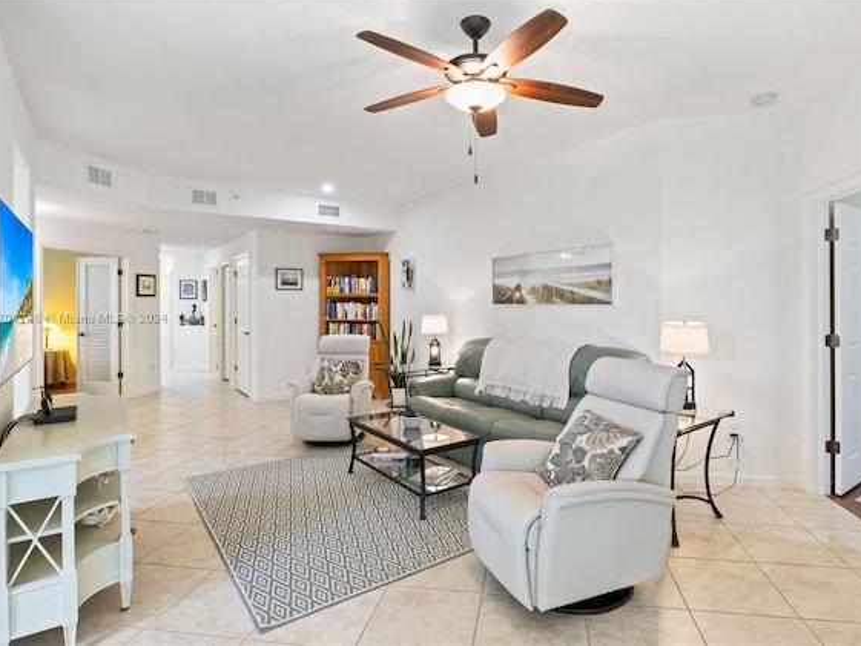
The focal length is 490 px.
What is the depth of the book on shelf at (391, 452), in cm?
347.9
